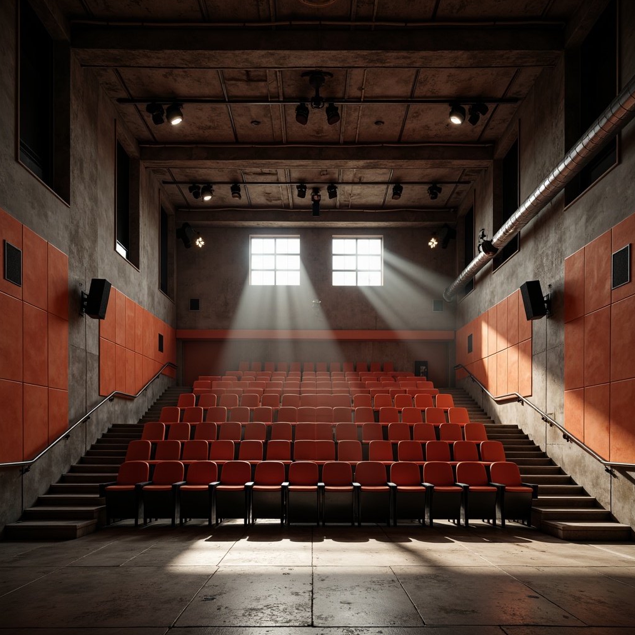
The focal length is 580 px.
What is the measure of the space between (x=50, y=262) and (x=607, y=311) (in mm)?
6957

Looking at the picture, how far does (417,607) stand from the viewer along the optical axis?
12.4ft

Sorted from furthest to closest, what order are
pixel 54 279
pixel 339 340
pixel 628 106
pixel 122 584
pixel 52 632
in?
pixel 339 340, pixel 54 279, pixel 628 106, pixel 122 584, pixel 52 632

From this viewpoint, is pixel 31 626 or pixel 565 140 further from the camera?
pixel 565 140

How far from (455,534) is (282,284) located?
34.1 feet

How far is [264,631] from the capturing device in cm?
334

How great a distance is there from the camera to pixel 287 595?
403cm

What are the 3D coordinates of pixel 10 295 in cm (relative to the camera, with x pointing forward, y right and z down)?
(655, -344, -24)

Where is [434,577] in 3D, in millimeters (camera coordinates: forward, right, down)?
(4530, 908, 2013)

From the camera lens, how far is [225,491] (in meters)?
6.82

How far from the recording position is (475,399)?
13020 mm

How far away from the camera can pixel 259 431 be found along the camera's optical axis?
8.73 m

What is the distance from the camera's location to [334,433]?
9304mm

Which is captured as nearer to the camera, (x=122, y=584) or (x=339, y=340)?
(x=122, y=584)

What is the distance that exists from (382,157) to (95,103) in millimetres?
5339

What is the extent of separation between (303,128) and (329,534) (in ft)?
24.8

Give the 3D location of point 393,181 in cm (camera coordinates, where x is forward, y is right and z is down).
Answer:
(1354, 176, -315)

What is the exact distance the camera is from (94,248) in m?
9.17

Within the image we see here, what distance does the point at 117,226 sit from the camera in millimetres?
10637

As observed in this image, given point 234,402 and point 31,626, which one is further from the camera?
point 234,402

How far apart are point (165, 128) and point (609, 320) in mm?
8405

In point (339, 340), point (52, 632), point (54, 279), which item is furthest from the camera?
point (339, 340)

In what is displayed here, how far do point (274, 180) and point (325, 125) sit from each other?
2932 mm
